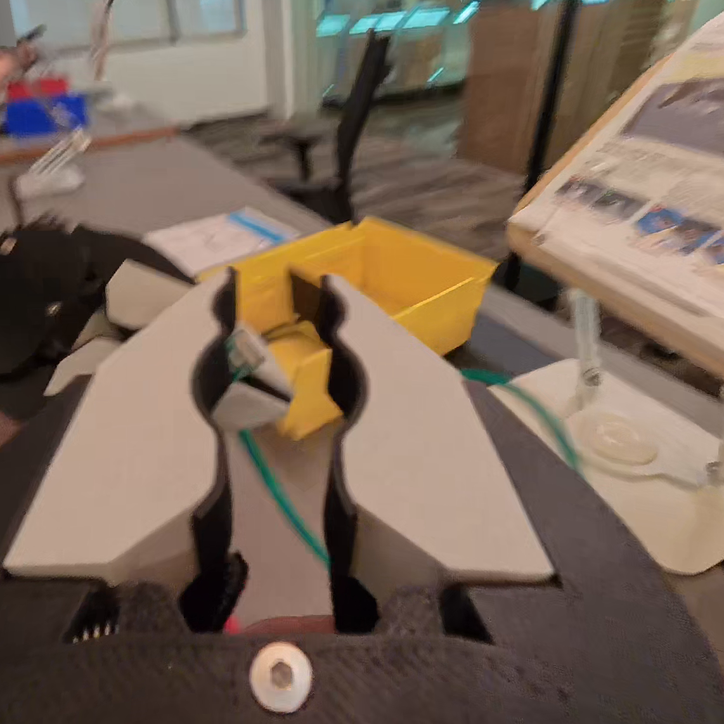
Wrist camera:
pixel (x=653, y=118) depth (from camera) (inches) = 19
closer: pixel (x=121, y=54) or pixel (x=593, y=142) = pixel (x=593, y=142)
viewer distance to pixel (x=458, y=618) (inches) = 3
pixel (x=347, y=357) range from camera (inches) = 4
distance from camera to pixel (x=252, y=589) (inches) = 15
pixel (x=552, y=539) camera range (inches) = 3
